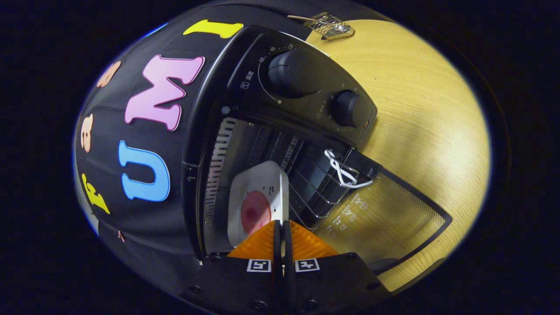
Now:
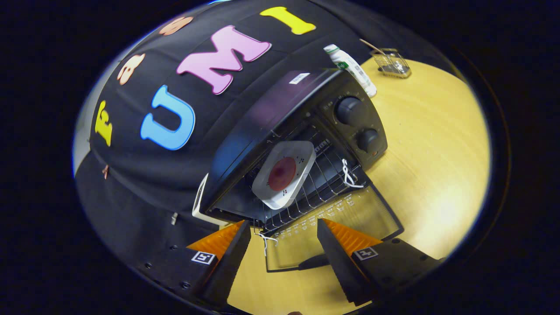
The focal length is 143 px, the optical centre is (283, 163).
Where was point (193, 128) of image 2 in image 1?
[169, 174]
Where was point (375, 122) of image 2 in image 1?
[345, 80]
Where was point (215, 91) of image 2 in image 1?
[170, 127]
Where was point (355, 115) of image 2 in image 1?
[303, 76]
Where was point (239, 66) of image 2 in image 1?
[181, 92]
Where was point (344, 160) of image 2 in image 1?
[327, 151]
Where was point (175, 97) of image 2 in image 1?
[137, 149]
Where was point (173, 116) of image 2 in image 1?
[145, 168]
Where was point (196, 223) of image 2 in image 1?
hidden
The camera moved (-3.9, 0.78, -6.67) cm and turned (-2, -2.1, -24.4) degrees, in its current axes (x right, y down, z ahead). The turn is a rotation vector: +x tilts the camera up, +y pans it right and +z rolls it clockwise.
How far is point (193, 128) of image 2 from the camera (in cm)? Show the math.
Same point in image 1: (169, 174)
Lens distortion: too large to triangulate
Depth ≈ 57.7 cm
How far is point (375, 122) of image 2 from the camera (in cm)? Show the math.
Same point in image 1: (345, 80)
Lens distortion: too large to triangulate
Depth ≈ 15.6 cm
